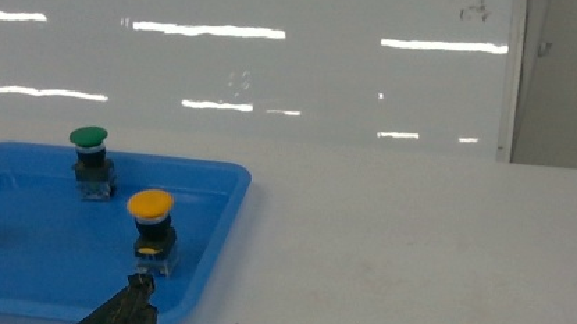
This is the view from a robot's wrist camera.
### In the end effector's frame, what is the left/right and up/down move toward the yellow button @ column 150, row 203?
Left 0.165 meters; down 0.187 meters

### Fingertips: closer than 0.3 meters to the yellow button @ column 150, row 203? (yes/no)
No

